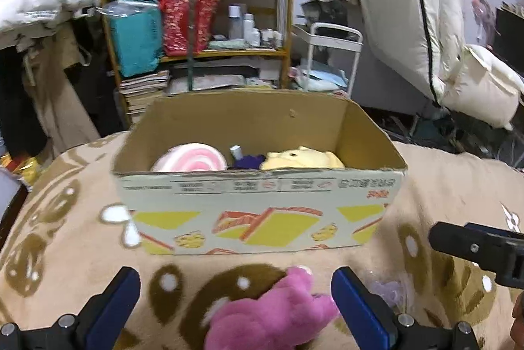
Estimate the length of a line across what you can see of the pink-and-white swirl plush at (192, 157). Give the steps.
True size ≈ 6.2 cm
Edge pixels: (159, 159), (223, 156)
Apparent size = √((223 - 159)² + (159 - 156)²) = 64 px
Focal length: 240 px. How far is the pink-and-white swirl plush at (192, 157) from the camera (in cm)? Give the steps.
Distance from the camera = focal length × true size / apparent size = 240 × 6.2 / 64 = 23.2 cm
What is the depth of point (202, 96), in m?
0.257
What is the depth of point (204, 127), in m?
0.286
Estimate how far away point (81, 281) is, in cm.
21.4
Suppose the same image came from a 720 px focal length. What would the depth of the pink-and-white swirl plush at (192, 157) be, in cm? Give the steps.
Distance from the camera = focal length × true size / apparent size = 720 × 6.2 / 64 = 69.8 cm
